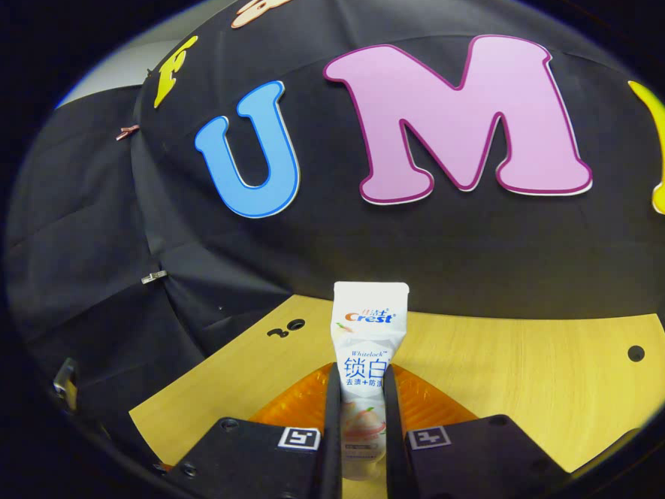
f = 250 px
Q1. how far the toothpaste at pixel column 367, row 359 from the spot at pixel column 451, row 294
a: 0.769 meters
b: 1.453 meters
c: 0.407 meters
d: 0.215 meters
A1. c: 0.407 meters

Q2. please estimate depth for the spot at pixel column 359, row 258
a: 1.496 meters
b: 2.560 meters
c: 0.511 meters
d: 0.875 meters
A2. c: 0.511 meters

Q3. Give the depth of the toothpaste at pixel column 367, row 359 relative to the camera.
a: 0.118 meters
b: 0.248 meters
A3. a: 0.118 meters

Q4. So how far away from us is the spot at pixel column 303, row 394 in this picture?
a: 0.095 meters
b: 0.189 meters
c: 0.048 meters
A4. a: 0.095 meters

Q5. Which object, the spot at pixel column 418, row 219 or the spot at pixel column 312, row 419, has more distance to the camera?
a: the spot at pixel column 312, row 419
b: the spot at pixel column 418, row 219
A5. b: the spot at pixel column 418, row 219

Q6. Give the depth of the spot at pixel column 196, row 207 relative to the camera.
a: 0.325 meters
b: 0.159 meters
c: 0.667 meters
A6. c: 0.667 meters

